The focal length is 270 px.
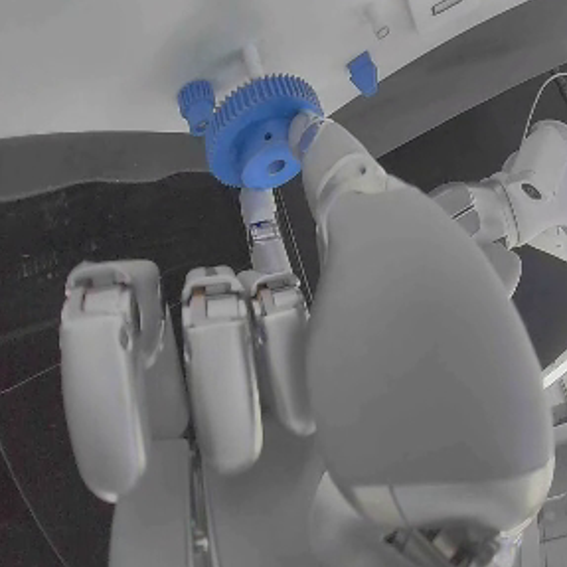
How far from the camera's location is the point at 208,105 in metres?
0.14

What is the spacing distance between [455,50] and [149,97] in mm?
281

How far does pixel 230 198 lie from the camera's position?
0.84 m

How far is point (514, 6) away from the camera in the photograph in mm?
119

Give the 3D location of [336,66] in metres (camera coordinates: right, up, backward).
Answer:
(0.037, 0.135, -0.174)

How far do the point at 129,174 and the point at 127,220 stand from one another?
18.90 inches

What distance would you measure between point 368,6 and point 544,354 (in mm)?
1371

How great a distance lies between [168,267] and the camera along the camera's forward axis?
690 mm

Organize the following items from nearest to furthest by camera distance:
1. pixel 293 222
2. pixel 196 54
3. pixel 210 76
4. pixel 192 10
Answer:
pixel 192 10 → pixel 196 54 → pixel 210 76 → pixel 293 222

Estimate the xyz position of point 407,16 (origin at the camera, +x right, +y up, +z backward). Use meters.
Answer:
(0.080, 0.149, -0.131)

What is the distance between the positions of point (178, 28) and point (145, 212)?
630mm

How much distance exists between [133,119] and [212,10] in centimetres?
7.9

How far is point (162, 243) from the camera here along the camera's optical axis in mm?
680

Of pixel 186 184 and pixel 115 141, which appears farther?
pixel 186 184

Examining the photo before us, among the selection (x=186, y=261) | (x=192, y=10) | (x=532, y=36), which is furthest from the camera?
(x=186, y=261)

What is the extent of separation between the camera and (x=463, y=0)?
0.344 ft

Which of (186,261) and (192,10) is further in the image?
(186,261)

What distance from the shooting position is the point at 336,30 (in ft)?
0.44

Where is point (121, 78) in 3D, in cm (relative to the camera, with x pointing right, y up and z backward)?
(-8.6, 7.7, -10.7)

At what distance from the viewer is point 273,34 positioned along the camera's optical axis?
0.402ft

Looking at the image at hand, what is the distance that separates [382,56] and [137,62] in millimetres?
184

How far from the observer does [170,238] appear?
697 millimetres

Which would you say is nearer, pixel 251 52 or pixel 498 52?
pixel 251 52
